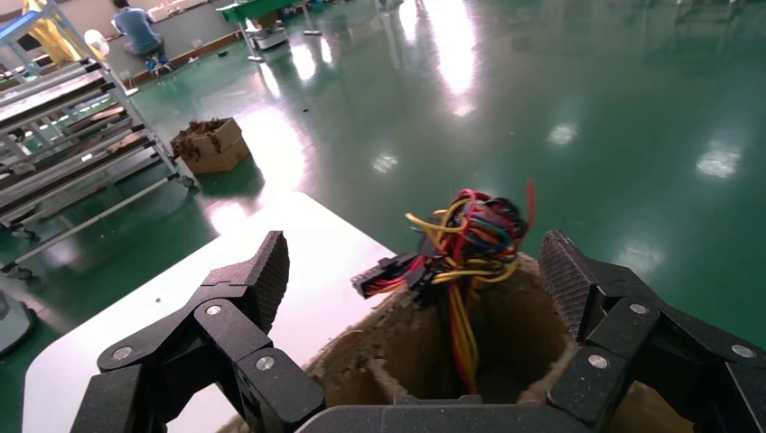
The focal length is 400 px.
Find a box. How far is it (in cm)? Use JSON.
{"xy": [221, 149], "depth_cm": 258.0}
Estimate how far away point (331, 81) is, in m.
3.662
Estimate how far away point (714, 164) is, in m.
1.646
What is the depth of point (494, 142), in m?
2.186
